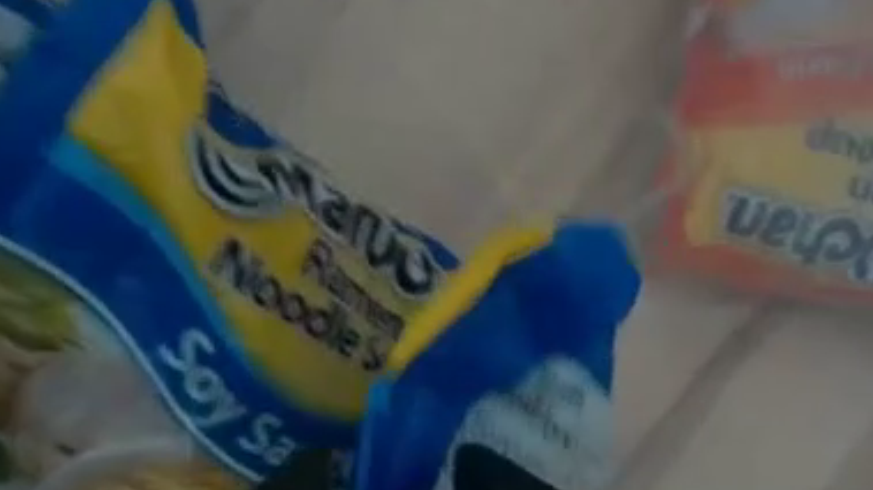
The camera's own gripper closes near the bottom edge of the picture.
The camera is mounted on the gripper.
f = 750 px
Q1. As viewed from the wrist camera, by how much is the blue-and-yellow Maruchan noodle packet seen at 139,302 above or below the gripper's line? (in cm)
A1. up: 2 centimeters

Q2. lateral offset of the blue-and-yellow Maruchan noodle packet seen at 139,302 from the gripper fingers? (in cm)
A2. left: 5 centimeters

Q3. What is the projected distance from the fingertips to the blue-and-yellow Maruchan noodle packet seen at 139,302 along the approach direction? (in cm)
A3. 3 centimeters

